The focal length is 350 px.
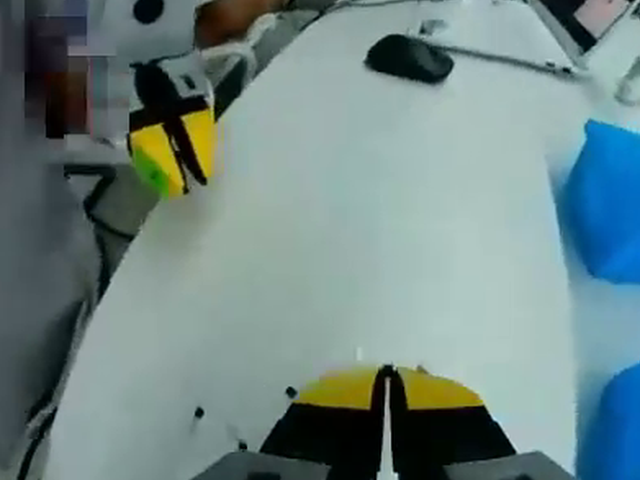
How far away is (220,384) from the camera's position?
0.560 feet

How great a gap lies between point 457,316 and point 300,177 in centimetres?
14.9

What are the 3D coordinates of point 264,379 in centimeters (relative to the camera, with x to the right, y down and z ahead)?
(-3.1, 7.3, 17.1)

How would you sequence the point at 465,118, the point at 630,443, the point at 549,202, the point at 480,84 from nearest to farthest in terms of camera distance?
the point at 630,443 < the point at 549,202 < the point at 465,118 < the point at 480,84

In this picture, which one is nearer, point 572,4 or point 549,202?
point 549,202

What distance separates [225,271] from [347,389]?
0.142 m

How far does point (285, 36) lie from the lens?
0.701 metres

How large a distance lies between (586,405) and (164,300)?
10.10 inches

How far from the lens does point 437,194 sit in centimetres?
23.5

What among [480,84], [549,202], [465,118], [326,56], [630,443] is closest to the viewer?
[630,443]

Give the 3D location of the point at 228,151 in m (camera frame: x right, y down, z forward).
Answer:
(-0.081, -0.073, 0.284)

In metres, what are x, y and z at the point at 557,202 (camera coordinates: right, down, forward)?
(0.181, -0.026, 0.220)

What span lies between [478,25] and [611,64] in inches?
10.49

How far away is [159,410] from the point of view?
0.162m

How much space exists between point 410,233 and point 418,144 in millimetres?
93

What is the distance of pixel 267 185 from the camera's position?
0.835 ft

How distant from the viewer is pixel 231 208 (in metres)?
0.244

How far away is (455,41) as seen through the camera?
37.9 centimetres

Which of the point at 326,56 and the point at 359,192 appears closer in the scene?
the point at 359,192

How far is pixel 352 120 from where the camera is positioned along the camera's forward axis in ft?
0.967

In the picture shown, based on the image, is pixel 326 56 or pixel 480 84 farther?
pixel 326 56

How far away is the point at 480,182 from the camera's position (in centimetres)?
23.8

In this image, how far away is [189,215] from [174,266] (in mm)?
44
